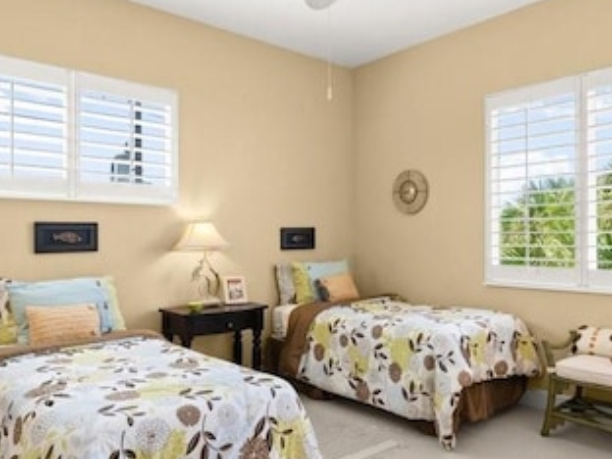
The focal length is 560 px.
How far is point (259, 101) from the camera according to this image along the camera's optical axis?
17.0 feet

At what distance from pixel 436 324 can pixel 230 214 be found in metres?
2.09

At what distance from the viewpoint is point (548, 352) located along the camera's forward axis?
3782mm

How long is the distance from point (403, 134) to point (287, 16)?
1.57m

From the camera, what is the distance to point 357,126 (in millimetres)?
5893

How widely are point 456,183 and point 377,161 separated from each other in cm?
102

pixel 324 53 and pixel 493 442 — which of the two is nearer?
pixel 493 442

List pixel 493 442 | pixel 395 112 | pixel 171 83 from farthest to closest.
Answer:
1. pixel 395 112
2. pixel 171 83
3. pixel 493 442

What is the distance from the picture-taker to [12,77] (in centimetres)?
382

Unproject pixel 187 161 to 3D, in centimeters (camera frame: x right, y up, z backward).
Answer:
(-97, 56, -467)

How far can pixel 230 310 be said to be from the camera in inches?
173

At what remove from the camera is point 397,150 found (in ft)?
17.9

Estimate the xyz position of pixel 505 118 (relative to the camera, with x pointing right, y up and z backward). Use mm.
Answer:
(1644, 908, -4534)

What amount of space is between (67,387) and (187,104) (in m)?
2.85

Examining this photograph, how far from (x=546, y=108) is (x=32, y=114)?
12.2ft

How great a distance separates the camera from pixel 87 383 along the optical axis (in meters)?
2.47

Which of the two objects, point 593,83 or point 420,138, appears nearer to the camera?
point 593,83

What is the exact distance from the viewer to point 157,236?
176 inches

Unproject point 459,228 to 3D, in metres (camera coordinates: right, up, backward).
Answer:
(1.36, 0.01, -4.84)

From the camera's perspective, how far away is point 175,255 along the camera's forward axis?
457cm

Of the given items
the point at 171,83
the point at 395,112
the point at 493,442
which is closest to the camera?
the point at 493,442

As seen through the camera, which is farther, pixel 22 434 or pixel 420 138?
pixel 420 138

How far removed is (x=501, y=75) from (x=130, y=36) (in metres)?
2.96
